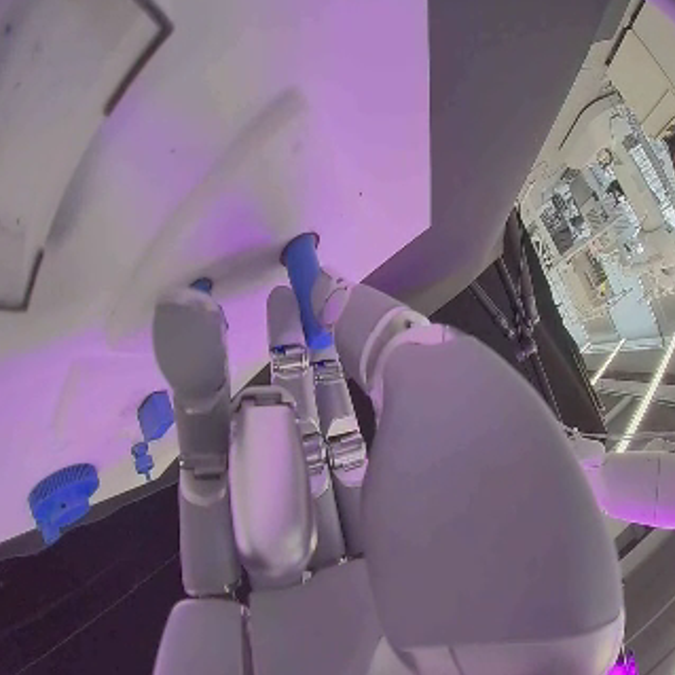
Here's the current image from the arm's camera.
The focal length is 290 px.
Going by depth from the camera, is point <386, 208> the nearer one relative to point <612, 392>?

yes

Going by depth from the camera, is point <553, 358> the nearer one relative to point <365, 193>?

no

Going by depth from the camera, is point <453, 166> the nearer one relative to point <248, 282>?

no

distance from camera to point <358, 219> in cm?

15.9 cm

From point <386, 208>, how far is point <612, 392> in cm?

492.9 cm

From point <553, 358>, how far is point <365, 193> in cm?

142.8 cm

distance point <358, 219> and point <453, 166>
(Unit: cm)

7.1 cm

